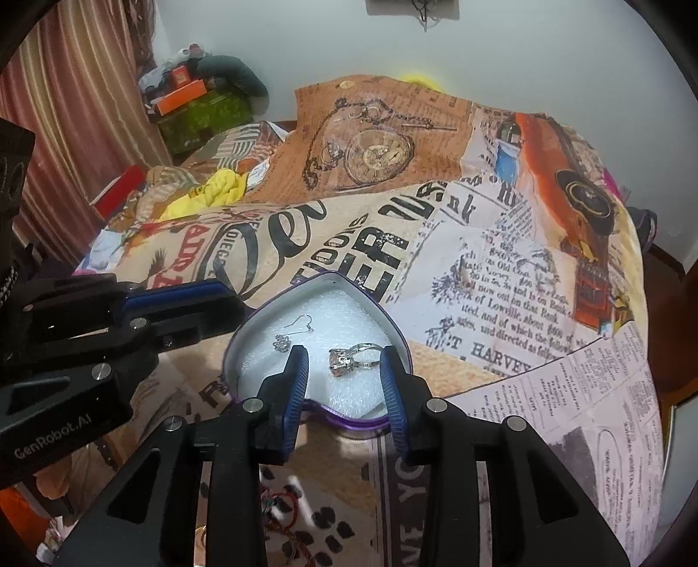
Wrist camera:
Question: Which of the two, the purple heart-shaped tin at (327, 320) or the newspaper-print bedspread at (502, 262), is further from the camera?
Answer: The newspaper-print bedspread

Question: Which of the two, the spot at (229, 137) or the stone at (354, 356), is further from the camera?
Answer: The spot at (229, 137)

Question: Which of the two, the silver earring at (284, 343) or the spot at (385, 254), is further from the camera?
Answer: The spot at (385, 254)

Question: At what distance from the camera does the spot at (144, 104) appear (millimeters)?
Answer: Around 1033 mm

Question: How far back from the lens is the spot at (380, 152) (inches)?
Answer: Around 17.4 in

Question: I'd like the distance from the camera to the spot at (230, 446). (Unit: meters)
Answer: Around 0.059 m

